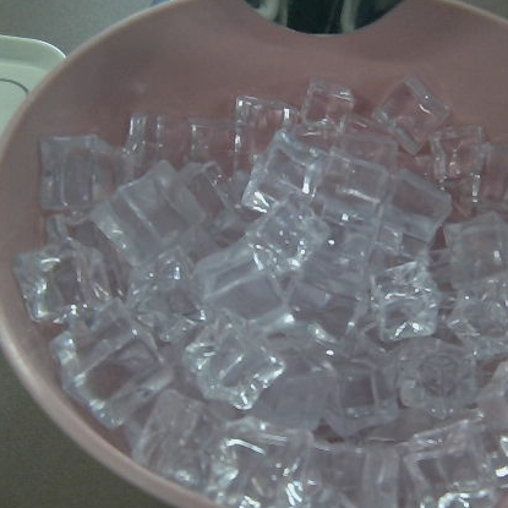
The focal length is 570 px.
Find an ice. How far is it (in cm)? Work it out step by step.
Pixel: (410, 112)
Edge pixels: (390, 92), (432, 134)
Size in the image = √((432 − 390)² + (134 − 92)²) = 59 px
Real size ≈ 2.5 cm
Depth = focal length × real size ÷ size in the image = 570 × 2.5 ÷ 59 = 24.2 cm
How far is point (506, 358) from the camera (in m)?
0.182
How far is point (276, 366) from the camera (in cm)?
16.1
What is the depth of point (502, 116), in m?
0.223
